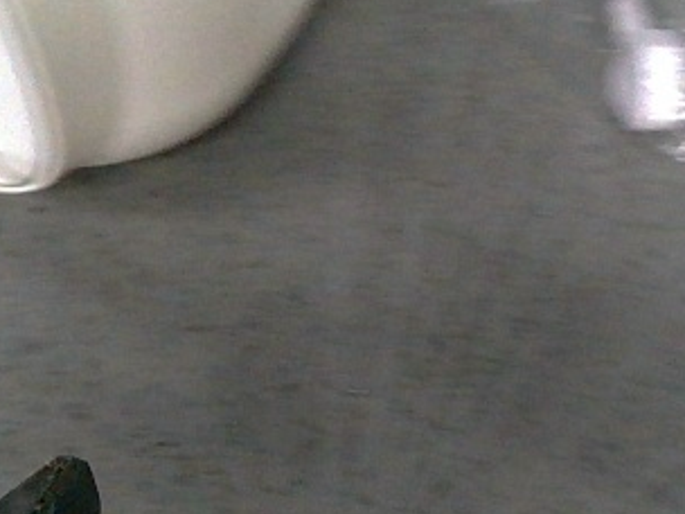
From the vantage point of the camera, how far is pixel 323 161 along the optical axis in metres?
0.33

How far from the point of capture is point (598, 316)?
0.30 m

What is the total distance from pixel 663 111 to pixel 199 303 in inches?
7.03

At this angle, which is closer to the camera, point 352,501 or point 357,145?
point 352,501

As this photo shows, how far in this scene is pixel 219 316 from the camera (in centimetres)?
29.2

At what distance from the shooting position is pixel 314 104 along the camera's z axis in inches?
13.33

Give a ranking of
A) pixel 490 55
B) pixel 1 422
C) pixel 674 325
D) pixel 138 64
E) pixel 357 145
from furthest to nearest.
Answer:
pixel 490 55 > pixel 357 145 > pixel 674 325 > pixel 1 422 > pixel 138 64

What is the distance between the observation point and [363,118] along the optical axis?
1.103 feet

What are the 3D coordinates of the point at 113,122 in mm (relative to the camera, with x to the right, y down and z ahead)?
(-66, -39, 264)

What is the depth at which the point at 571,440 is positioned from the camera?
27.4 centimetres

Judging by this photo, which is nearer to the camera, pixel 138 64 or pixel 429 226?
pixel 138 64

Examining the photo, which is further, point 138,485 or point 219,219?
point 219,219

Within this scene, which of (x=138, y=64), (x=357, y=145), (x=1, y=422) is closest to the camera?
(x=138, y=64)

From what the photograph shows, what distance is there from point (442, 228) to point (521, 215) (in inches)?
1.15

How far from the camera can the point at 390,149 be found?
32.9 cm

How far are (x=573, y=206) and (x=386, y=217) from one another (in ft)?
0.22

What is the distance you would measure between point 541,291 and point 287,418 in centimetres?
9.6

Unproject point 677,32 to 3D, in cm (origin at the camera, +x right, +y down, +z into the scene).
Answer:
(12.2, -8.2, 32.6)

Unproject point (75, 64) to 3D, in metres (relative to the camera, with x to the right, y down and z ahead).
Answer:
(-0.068, -0.049, 0.233)

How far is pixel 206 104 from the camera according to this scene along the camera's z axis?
0.29 meters

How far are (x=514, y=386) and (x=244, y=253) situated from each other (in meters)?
0.10

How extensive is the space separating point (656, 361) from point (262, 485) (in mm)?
133

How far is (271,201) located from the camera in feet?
1.04
